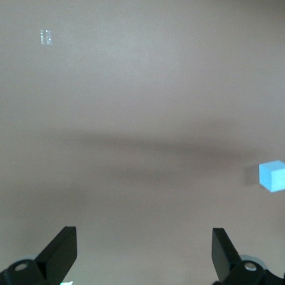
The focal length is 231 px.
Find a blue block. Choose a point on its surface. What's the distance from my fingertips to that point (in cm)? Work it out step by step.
Where the fingertips would meet: pixel (145, 232), depth ≈ 16.4 cm
Blue block: pixel (276, 176), depth ≈ 61.0 cm
Ahead = object depth - fingertip depth = 61.0 - 16.4 = 44.6 cm
Right of the fingertips ≈ 32.1 cm
Down from the fingertips ≈ 2.0 cm
Distance = √(ahead² + right² + down²) = √(44.6² + 32.1² + 2.0²) = 55.0 cm
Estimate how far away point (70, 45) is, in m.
0.509
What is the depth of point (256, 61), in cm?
57.4
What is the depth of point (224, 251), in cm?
12.0
